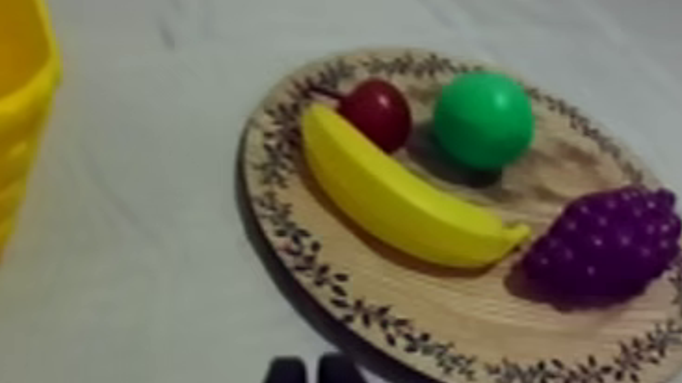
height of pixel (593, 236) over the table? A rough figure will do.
4 cm
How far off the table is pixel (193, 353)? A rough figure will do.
0 cm
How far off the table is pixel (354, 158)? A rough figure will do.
4 cm
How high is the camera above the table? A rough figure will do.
28 cm
